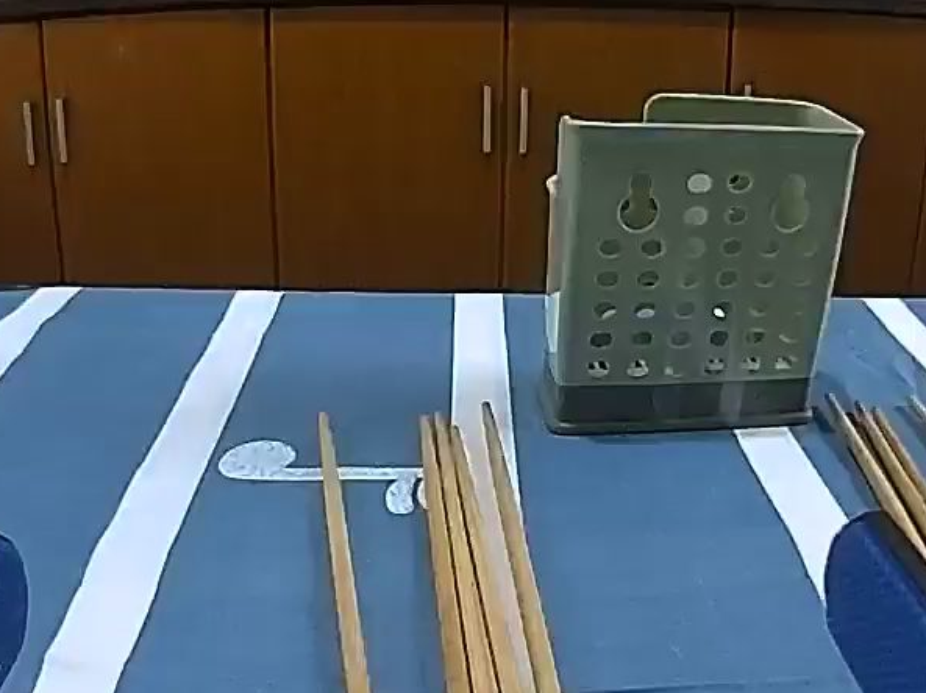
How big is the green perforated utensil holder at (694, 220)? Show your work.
Actual span ≈ 15.4 cm
Edge pixels: (694, 426), (709, 95)
Apparent span = √((709 − 694)² + (426 − 95)²) = 331 px
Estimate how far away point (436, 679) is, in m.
0.280
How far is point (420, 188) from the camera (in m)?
1.580
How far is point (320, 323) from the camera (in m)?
0.542
